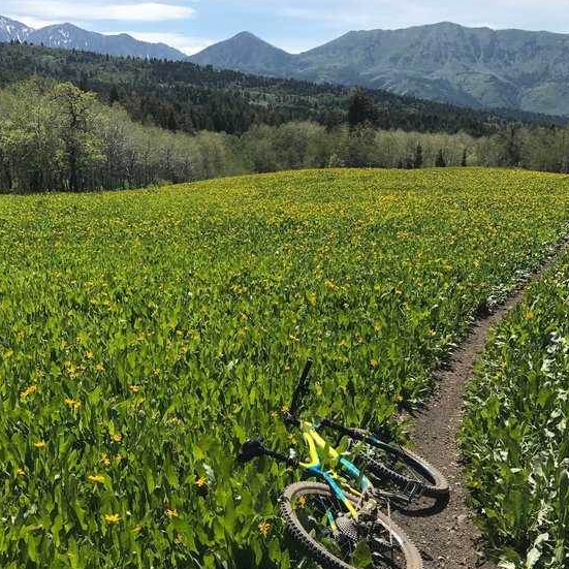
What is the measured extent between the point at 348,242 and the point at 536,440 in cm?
1242

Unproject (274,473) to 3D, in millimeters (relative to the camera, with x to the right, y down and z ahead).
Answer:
(-97, 1781, 4742)

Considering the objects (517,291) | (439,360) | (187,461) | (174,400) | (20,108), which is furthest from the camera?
(20,108)

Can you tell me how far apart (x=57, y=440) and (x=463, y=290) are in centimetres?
971

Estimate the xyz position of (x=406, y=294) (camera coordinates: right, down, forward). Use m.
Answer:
(2.72, 0.23, 11.27)

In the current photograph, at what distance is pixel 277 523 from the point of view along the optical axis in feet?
14.0

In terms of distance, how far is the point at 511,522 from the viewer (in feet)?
15.7

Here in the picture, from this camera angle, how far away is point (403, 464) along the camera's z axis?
5615 mm

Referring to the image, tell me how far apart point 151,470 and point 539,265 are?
15.2 metres

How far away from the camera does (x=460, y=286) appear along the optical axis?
1210 cm

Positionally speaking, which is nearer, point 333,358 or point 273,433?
point 273,433

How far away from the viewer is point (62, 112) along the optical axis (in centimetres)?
5236

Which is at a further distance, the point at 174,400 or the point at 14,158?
the point at 14,158

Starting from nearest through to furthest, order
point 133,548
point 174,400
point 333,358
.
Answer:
point 133,548 → point 174,400 → point 333,358

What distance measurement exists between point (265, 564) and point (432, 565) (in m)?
1.86

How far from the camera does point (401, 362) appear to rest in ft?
26.2

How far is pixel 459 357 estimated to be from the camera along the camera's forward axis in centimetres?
982

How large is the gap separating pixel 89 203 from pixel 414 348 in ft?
87.8

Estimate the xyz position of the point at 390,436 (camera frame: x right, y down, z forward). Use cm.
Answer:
(139, 198, 656)

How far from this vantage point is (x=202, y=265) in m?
14.1

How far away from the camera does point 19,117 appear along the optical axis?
54.3 meters

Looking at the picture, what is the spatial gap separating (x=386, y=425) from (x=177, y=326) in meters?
4.37

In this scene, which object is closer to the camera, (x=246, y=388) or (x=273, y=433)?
(x=273, y=433)
